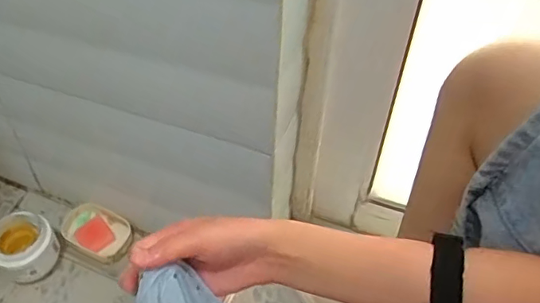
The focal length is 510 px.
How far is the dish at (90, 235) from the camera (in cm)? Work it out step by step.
Edge pixels: (63, 218), (126, 251)
Actual size ≈ 12.5 cm
Size in the image = √((126 - 63)² + (251 - 218)²) = 71 px
Distance = focal length × actual size / size in the image = 510 × 12.5 / 71 = 89.8 cm
